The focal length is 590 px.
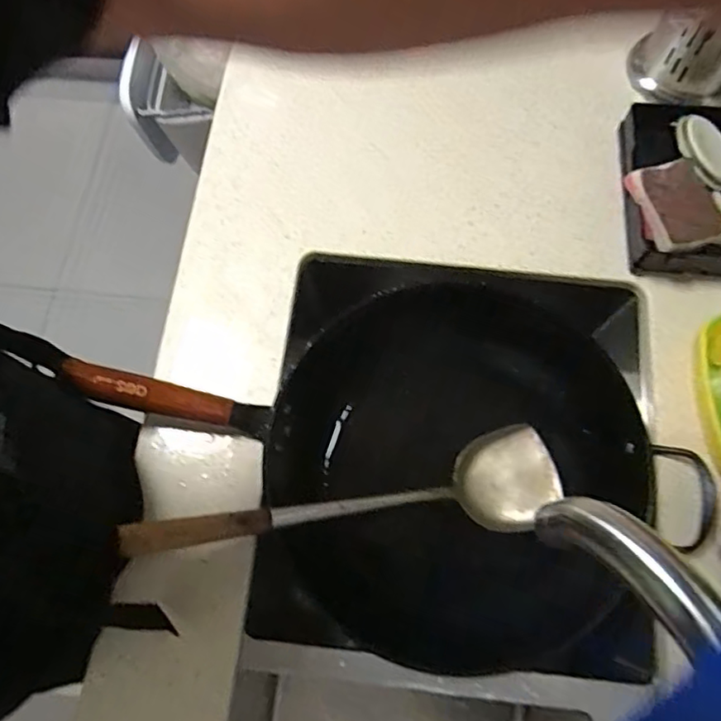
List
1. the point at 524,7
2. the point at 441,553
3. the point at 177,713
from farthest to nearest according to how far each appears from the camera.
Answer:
the point at 441,553, the point at 177,713, the point at 524,7

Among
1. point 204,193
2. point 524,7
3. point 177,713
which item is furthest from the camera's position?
point 204,193

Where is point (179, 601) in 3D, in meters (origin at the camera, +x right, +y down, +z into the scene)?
(-0.153, 0.204, 0.498)

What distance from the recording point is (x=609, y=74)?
27.15 inches

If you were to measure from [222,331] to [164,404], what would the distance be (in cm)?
10.2

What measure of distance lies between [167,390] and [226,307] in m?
0.115

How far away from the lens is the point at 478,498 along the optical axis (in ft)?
2.003

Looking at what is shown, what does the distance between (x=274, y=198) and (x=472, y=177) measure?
0.218 metres

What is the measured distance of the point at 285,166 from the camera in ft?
2.139

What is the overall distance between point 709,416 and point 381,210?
373 mm

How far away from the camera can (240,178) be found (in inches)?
25.18

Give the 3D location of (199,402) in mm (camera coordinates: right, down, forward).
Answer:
(-143, 37, 523)

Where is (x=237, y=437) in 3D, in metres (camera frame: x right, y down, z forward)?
(-0.116, 0.073, 0.558)

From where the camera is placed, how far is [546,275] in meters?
0.606

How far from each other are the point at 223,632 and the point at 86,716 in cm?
12.2

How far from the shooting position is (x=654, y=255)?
1.876 feet

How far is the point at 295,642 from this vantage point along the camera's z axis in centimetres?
50.6

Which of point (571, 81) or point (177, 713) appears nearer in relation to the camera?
point (177, 713)

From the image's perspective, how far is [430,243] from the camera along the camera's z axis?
61.9cm

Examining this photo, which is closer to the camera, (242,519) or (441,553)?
(242,519)

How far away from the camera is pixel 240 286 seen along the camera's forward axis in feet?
1.972

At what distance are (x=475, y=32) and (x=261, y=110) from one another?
56.0 cm
